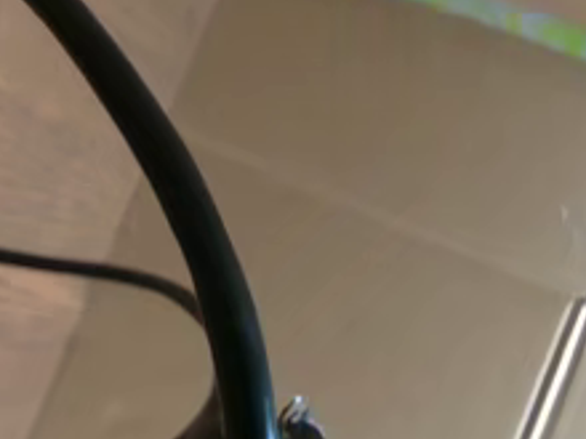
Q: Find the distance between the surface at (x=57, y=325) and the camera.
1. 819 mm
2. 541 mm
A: 1. 819 mm
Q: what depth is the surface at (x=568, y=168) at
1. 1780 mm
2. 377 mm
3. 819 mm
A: 3. 819 mm
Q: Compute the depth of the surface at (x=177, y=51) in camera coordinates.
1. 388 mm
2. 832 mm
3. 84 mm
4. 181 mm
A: 2. 832 mm
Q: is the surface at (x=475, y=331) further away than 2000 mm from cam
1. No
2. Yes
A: 1. No
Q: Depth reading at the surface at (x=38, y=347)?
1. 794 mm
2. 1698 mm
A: 1. 794 mm
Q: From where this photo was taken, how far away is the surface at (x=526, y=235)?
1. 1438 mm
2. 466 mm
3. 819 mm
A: 3. 819 mm
